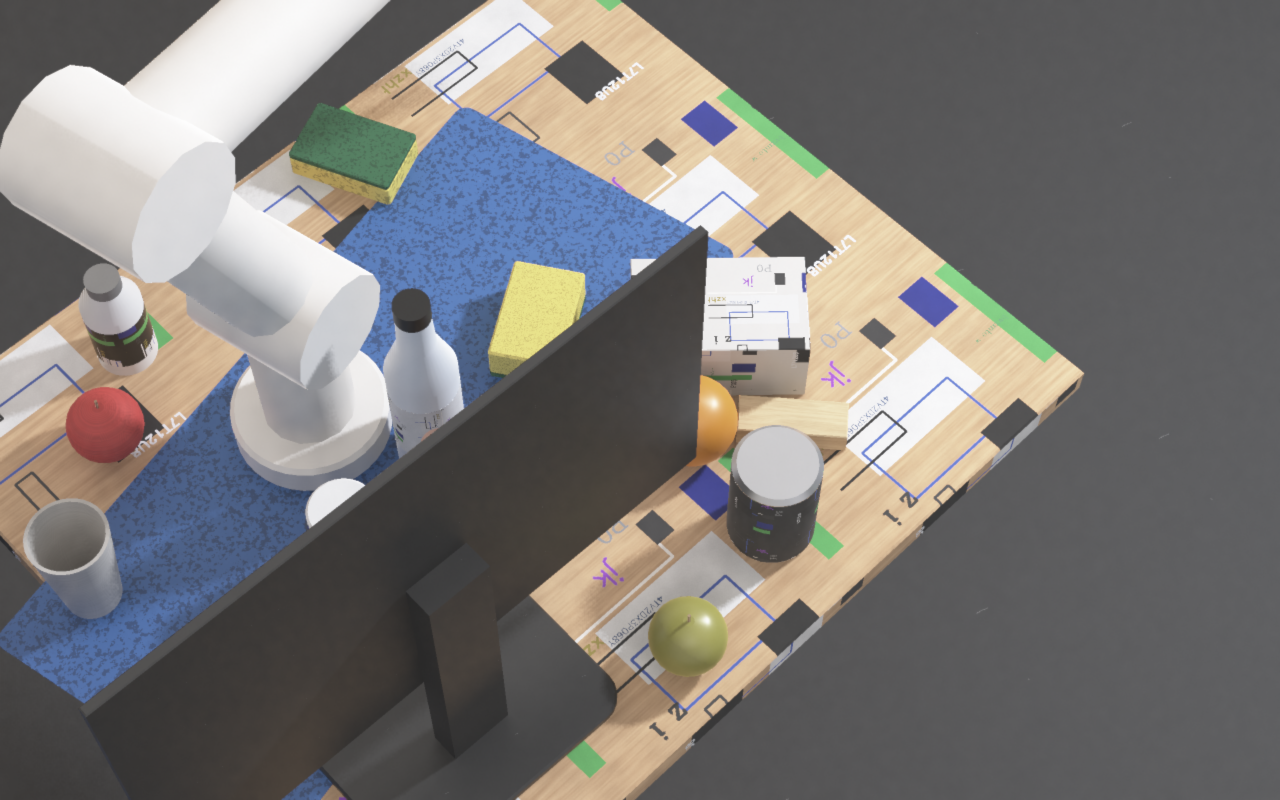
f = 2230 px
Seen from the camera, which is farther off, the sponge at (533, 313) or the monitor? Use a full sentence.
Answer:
For the sponge at (533, 313) versus the monitor, the deeper object is the sponge.
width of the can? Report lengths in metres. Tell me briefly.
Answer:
The real width of the can is roughly 0.07 m.
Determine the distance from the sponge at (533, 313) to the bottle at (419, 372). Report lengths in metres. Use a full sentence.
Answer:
The segment joining the sponge at (533, 313) and the bottle at (419, 372) has a length of 0.20 m.
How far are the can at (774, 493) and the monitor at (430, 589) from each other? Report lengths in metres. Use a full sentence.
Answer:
Measured point to point, the can at (774, 493) and the monitor at (430, 589) are 0.35 m apart.
